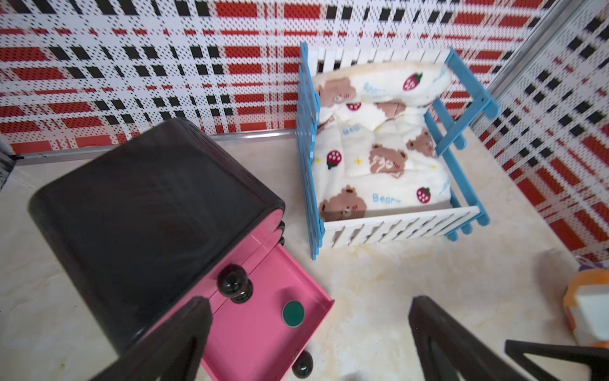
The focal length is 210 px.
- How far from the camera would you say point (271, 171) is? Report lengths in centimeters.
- 49.0 cm
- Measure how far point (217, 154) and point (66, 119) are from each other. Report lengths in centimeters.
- 45.9 cm
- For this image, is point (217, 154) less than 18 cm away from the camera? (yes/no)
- No
